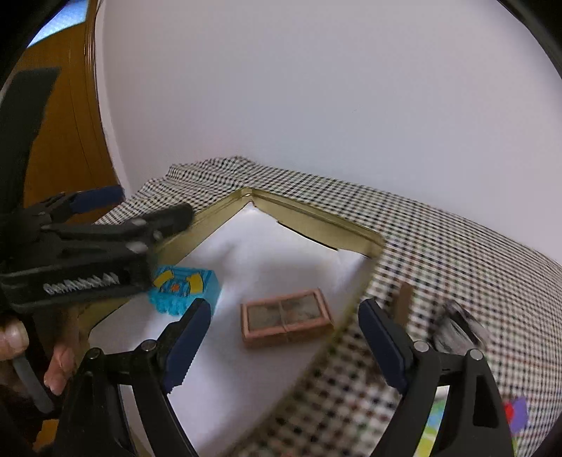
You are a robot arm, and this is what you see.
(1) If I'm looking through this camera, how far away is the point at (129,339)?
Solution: 7.1 in
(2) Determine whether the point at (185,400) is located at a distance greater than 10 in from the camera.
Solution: nope
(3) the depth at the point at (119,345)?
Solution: 6.8 in
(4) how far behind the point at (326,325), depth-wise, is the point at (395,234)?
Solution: 5.1 in
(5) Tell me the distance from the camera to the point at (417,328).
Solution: 7.3 in
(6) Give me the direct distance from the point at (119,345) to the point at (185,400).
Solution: 4.2 in
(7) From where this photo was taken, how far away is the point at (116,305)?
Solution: 8.3 in
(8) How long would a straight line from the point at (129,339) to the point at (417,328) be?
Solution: 12.6 in
